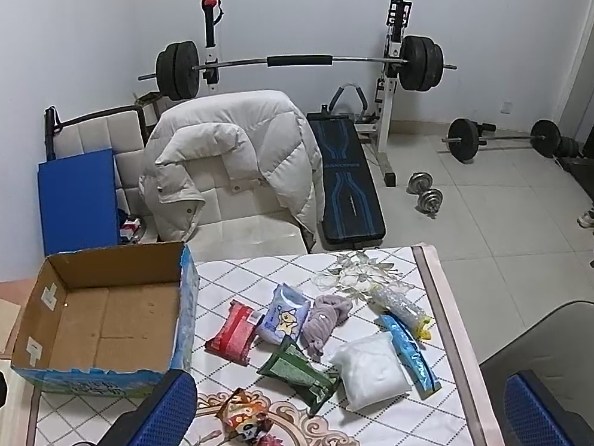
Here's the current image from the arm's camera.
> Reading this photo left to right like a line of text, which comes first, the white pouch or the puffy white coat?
the puffy white coat
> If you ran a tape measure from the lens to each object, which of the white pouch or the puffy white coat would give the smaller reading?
the white pouch
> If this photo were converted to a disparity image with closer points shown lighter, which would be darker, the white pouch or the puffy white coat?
the puffy white coat
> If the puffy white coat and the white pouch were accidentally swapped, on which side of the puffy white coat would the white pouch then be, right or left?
left
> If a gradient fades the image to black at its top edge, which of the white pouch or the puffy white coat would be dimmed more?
the puffy white coat
